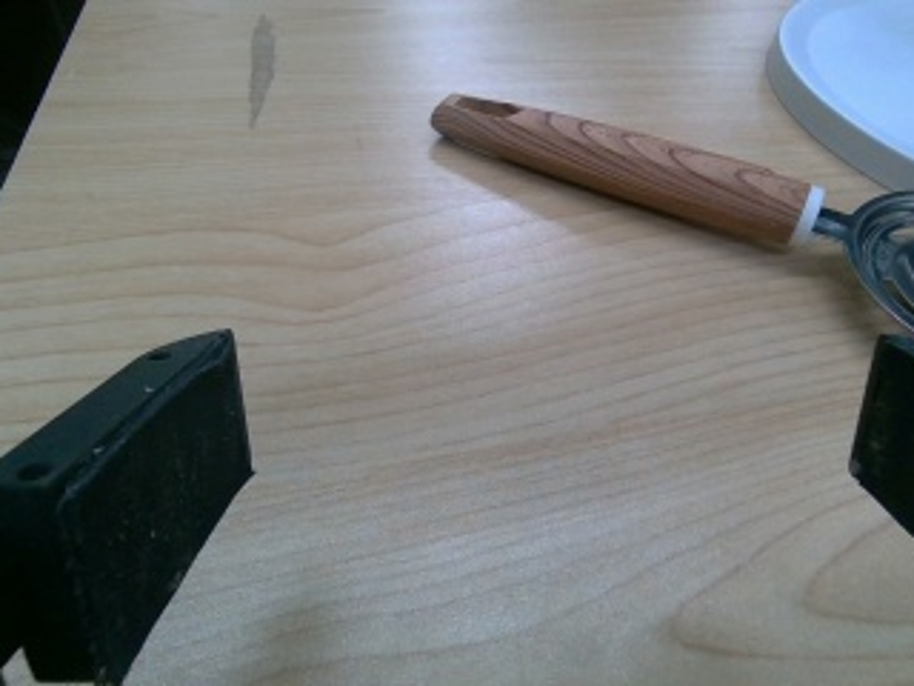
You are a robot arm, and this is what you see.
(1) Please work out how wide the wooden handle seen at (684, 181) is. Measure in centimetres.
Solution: 1.9 centimetres
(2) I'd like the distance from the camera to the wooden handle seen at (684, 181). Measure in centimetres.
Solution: 17.7 centimetres
